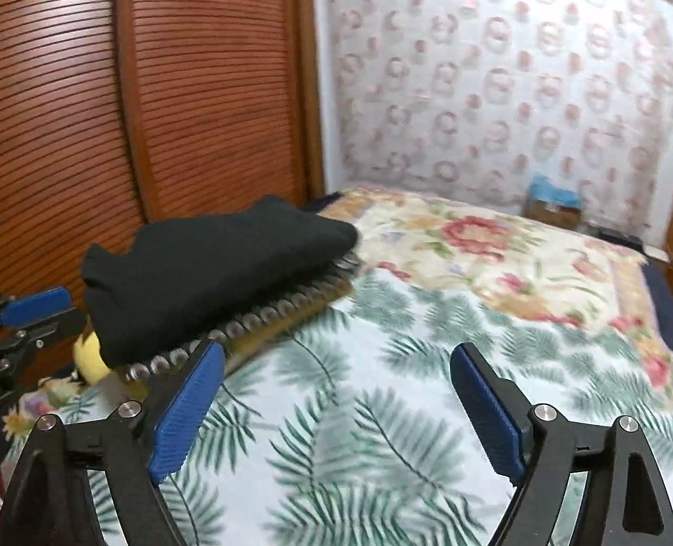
larger camera distance the spot at pixel (461, 80) or the spot at pixel (241, 394): The spot at pixel (461, 80).
the spot at pixel (406, 194) z-depth: 1.4 metres.
the spot at pixel (566, 81) depth from viewpoint: 1.2 metres.
z offset the spot at pixel (477, 26) from the spot at pixel (239, 271): 1.0 metres.
Distance (the spot at pixel (131, 264), the spot at pixel (406, 194)): 1.3 metres.
the spot at pixel (131, 264) depth: 0.3 metres.
measured distance the spot at pixel (239, 271) to the spot at pixel (566, 81): 1.9 metres.
